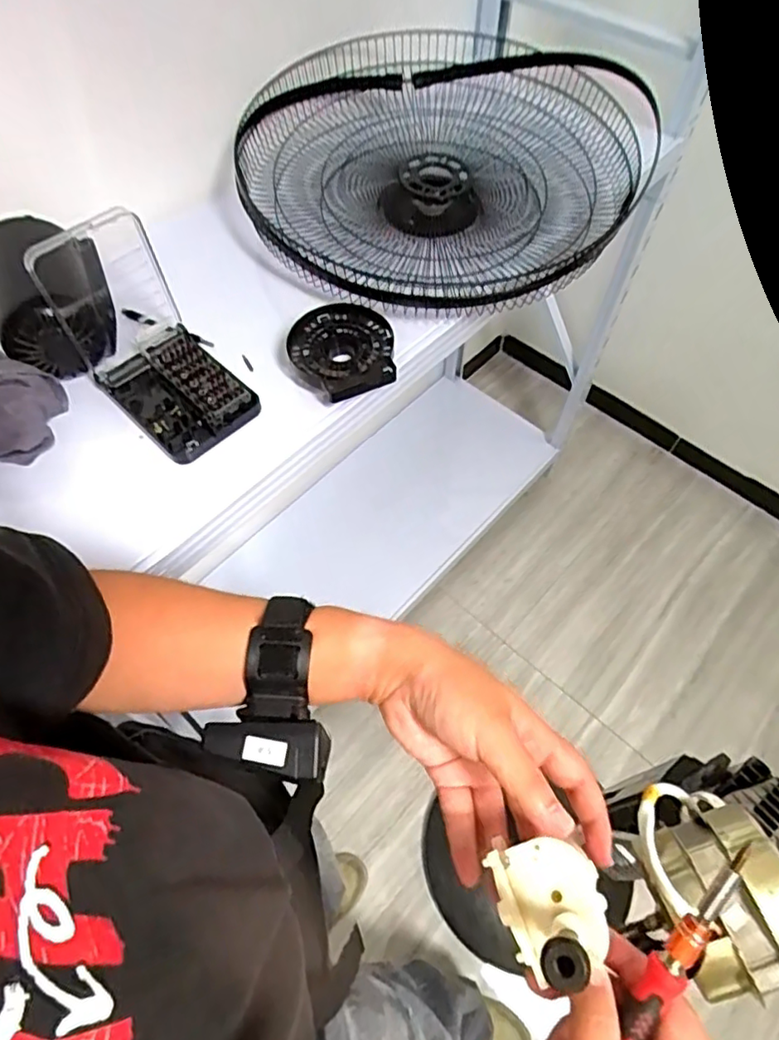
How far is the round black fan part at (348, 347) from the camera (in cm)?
66.9
